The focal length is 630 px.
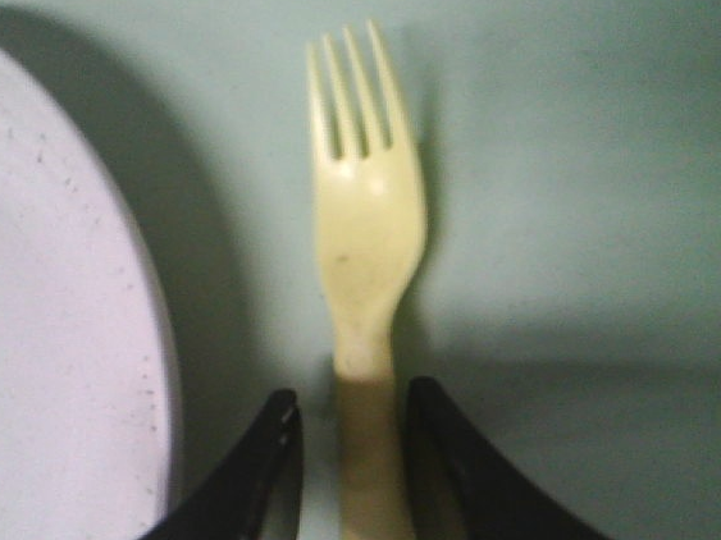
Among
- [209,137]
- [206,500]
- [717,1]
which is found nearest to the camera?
[206,500]

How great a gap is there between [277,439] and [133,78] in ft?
0.316

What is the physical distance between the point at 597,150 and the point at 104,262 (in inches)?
4.20

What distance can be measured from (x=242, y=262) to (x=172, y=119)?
0.037 meters

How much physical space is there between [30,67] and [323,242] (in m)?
0.089

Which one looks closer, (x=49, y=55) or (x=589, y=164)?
(x=589, y=164)

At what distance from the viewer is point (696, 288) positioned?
11.4 cm

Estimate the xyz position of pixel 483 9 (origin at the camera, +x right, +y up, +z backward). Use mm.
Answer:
(24, 52, -126)

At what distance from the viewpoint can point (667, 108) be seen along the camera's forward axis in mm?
117

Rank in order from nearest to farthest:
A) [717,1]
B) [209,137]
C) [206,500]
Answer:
[206,500], [717,1], [209,137]

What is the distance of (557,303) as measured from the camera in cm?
12.0

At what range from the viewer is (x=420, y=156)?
128 mm

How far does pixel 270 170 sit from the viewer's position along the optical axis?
136 millimetres

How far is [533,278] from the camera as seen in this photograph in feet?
0.398

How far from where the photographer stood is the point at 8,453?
149 mm

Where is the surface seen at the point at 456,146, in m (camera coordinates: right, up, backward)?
(0.019, 0.025, -0.126)

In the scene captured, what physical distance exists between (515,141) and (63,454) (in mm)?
121

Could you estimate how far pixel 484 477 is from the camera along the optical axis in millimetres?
81

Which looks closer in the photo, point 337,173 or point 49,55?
point 337,173

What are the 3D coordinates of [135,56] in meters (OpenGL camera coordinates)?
(-0.052, 0.050, -0.146)

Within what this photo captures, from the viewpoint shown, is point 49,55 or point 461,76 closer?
point 461,76

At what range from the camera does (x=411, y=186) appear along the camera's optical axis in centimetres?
12.2
